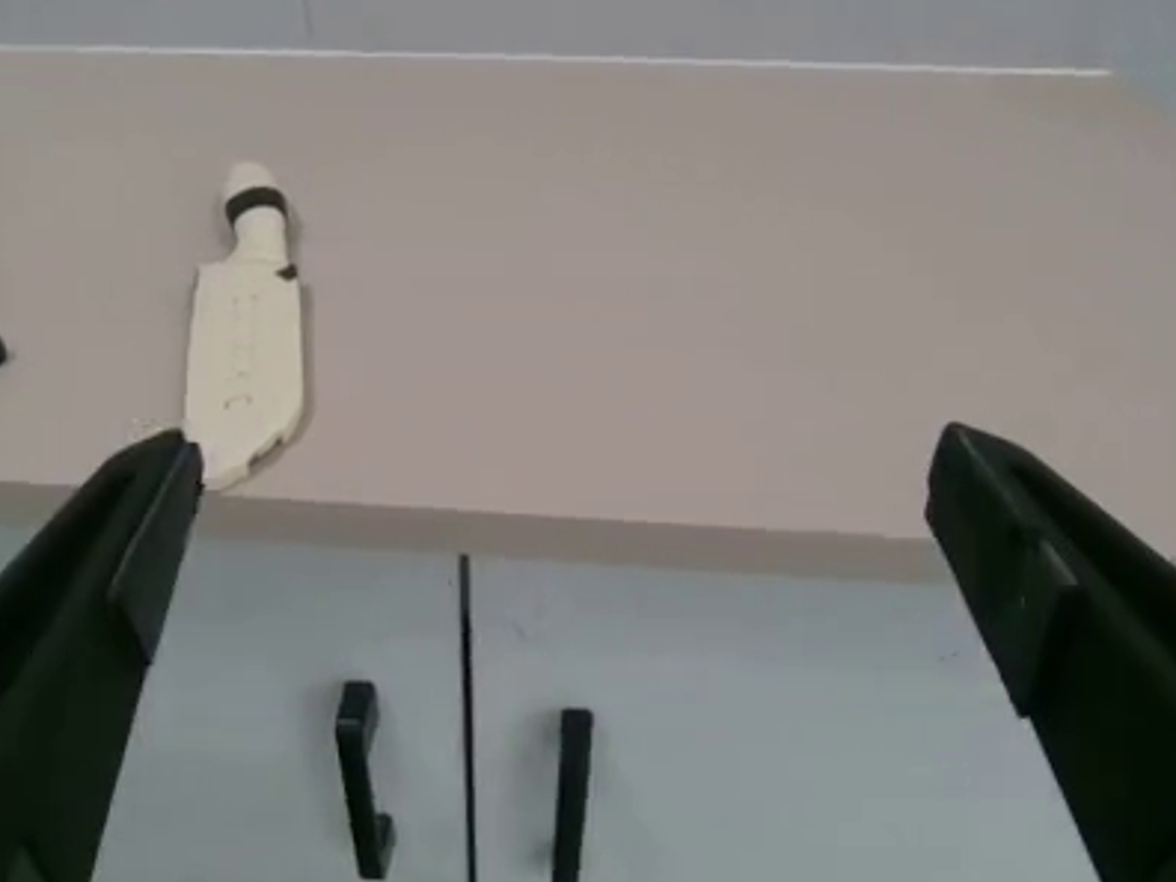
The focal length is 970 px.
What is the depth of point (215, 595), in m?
0.371
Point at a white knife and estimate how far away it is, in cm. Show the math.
Location: (245, 325)
Edge pixels: (191, 326), (301, 326)
Size in the image = 301 - 191 = 110 px
Actual size ~ 4.4 cm
Distance from the camera = focal length * actual size / size in the image = 970 * 4.4 / 110 = 38.8 cm
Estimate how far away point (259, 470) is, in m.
0.333
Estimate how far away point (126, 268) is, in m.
0.441
